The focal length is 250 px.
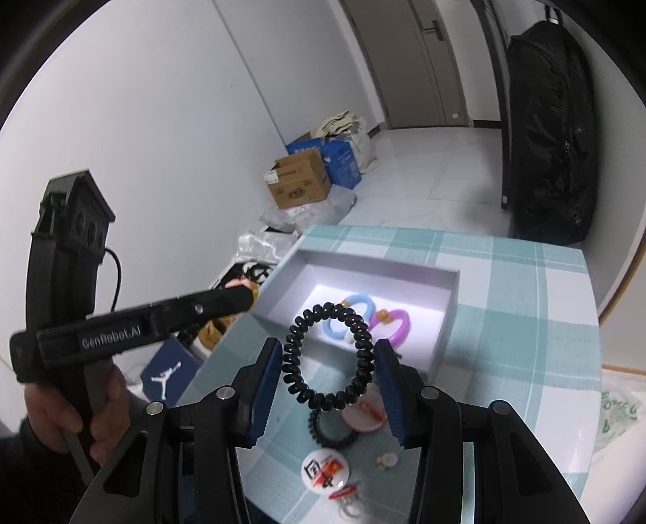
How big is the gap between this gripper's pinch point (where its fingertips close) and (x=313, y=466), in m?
0.12

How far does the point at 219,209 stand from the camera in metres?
1.04

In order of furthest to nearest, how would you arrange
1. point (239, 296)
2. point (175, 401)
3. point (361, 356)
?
point (175, 401) > point (239, 296) > point (361, 356)

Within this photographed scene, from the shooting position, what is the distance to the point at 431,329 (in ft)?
0.75

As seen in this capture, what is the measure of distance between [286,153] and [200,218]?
25.52 inches

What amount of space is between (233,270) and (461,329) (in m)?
1.08

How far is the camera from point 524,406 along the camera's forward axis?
13.8 centimetres

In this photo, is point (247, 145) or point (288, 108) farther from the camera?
point (288, 108)

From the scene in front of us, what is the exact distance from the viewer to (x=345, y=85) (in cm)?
163.7

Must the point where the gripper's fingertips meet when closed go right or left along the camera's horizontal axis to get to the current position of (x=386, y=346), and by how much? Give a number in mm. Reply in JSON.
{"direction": "right", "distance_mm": 25}

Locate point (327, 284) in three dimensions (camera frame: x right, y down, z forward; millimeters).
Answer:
(-2, 6, 314)

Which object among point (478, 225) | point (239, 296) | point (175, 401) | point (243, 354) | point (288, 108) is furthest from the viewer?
point (288, 108)

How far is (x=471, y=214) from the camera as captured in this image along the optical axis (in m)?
0.94

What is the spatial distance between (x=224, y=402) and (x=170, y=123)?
3.733ft

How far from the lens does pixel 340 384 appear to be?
22.3 cm

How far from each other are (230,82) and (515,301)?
138.2 cm

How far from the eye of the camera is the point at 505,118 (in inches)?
23.29

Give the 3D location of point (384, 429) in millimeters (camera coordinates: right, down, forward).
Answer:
(47, 125, 177)

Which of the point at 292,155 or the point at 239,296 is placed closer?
the point at 239,296

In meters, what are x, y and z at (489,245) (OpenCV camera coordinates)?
(0.208, -0.045, 0.273)

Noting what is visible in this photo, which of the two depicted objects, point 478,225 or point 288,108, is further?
point 288,108

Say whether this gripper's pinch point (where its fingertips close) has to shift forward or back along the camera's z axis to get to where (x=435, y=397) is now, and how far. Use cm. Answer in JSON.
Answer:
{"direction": "back", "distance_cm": 5.7}

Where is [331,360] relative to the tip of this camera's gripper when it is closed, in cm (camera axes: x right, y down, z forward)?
(0.1, 3.7, 8.9)

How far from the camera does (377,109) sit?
6.742 feet

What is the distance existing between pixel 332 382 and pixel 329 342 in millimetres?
66

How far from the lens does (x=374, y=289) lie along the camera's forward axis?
0.883ft

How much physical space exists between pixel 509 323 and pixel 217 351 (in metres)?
0.35
